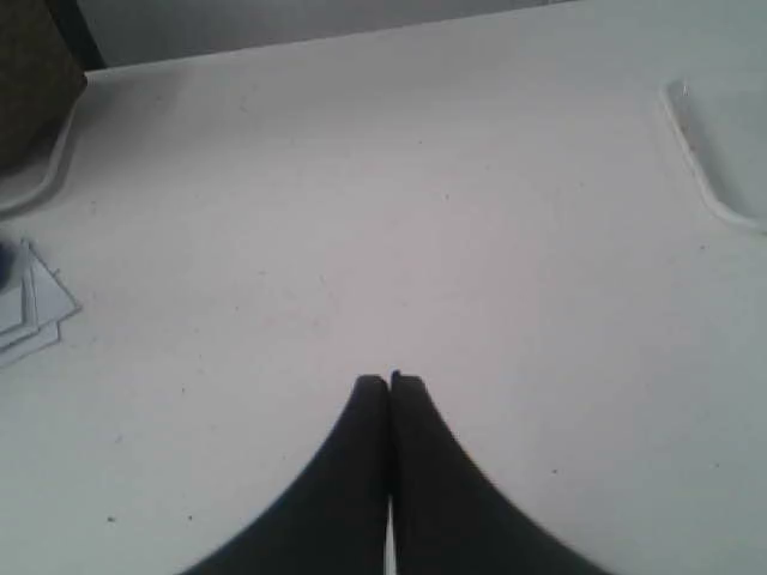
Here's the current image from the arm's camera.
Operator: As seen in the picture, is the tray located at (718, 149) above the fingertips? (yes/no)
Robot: Yes.
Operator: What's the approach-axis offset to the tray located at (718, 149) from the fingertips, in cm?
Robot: ~31.1 centimetres.
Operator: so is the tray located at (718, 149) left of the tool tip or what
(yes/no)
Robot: No.
